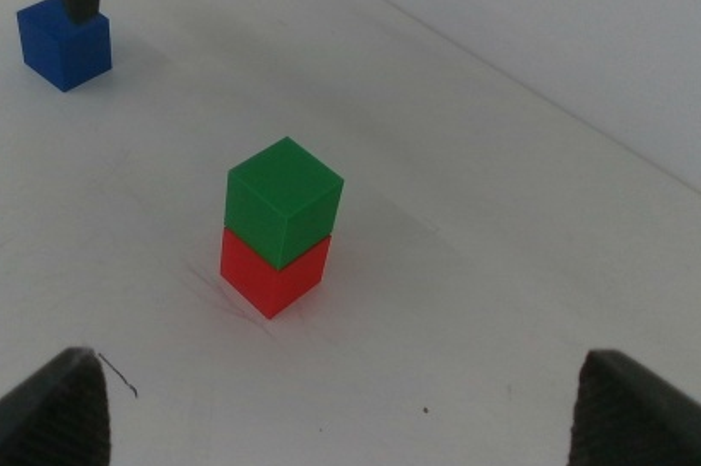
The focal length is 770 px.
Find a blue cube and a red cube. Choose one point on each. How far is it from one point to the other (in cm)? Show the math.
Blue cube: pixel (67, 48), depth ≈ 60.0 cm
Red cube: pixel (272, 287), depth ≈ 48.7 cm
Difference across the image ≈ 23.7 cm
Depth difference = 60.0 - 48.7 = 11.3 cm
Total distance = √(difference across the image² + depth difference²) = √(23.7² + 11.3²) = 26.3 cm
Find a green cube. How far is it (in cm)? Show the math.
Pixel: (282, 185)
Opposite edges: (240, 164), (324, 237)
Apparent size = √((324 - 240)² + (237 - 164)²) = 111 px
Physical size ≈ 7.1 cm
Depth = focal length × physical size / apparent size = 770 × 7.1 / 111 = 49.3 cm
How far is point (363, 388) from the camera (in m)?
0.48
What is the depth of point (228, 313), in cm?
50.8
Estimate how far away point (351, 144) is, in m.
0.64
